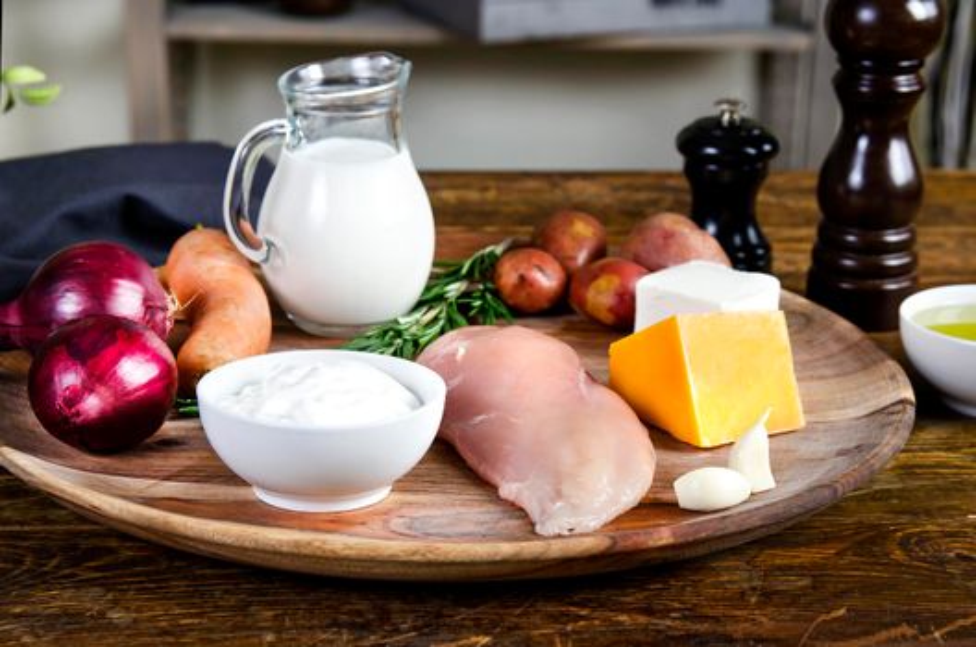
Question: What is the distance between the yellow cheese block seen at [710, 376] and the black pepper mill seen at [729, 182], measured point to point in inches?
Answer: A straight line from the yellow cheese block seen at [710, 376] to the black pepper mill seen at [729, 182] would be 11.3 in long.

Question: delta depth the glass pitcher seen at [335, 196] vs the raw chicken breast seen at [540, 427] in inches?
Answer: With the raw chicken breast seen at [540, 427] set to zero depth, the glass pitcher seen at [335, 196] sits at 6.7 in.

Question: Depth to the surface at [601, 418], please. Measure in inches.
Answer: From the viewpoint of this photo, the surface at [601, 418] is 44.0 in away.

Question: does the camera sit more than 69 in from the white ceramic bowl seen at [320, 448]
Yes or no?
Answer: no

Question: Of the black pepper mill seen at [729, 182] and the yellow cheese block seen at [710, 376], which has the smaller depth?
Answer: Of the black pepper mill seen at [729, 182] and the yellow cheese block seen at [710, 376], the one in front from the camera's view is the yellow cheese block.

Question: Going by depth from the camera, is the surface at [346, 287] the nearer one relative to the surface at [102, 461]? Yes or no?
Answer: no

Question: Can you tell how far the surface at [877, 265] is from the camera in inches?
Answer: The surface at [877, 265] appears at a camera distance of 54.2 in.

